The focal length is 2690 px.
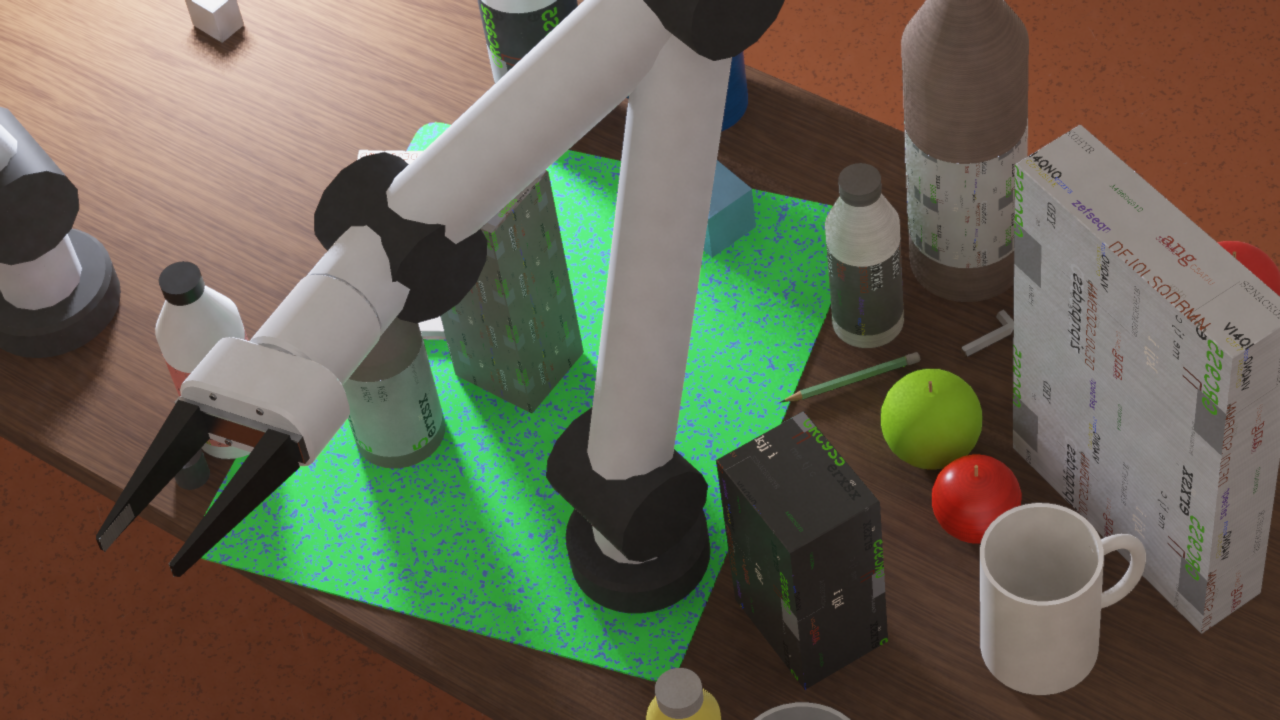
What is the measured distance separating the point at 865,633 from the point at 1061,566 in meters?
0.14

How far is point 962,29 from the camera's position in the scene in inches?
71.70

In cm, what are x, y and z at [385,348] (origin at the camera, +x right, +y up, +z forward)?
(-17.8, 0.8, 187.9)

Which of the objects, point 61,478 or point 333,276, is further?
point 61,478

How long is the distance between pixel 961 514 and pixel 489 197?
16.94 inches

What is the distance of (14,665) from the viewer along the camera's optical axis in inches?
104.61

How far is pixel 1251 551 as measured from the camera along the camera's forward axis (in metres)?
1.78

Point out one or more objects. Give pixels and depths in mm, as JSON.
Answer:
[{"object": "box", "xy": [1145, 374], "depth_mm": 1692}, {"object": "bottle", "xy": [864, 260], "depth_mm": 1923}]

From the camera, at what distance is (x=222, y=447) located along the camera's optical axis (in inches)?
78.28

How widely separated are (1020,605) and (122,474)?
2.271 feet

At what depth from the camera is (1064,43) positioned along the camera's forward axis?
3.03m

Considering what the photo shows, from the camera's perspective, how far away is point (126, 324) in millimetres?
2093

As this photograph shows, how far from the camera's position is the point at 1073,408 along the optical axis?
181.0 centimetres

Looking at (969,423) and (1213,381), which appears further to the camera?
(969,423)

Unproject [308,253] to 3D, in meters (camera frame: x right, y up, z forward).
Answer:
(-0.261, 0.084, 2.119)

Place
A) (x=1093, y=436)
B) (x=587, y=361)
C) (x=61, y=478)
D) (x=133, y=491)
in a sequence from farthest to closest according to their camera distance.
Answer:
1. (x=61, y=478)
2. (x=587, y=361)
3. (x=1093, y=436)
4. (x=133, y=491)

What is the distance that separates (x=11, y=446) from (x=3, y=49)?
2.129ft

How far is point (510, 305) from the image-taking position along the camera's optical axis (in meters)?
1.90
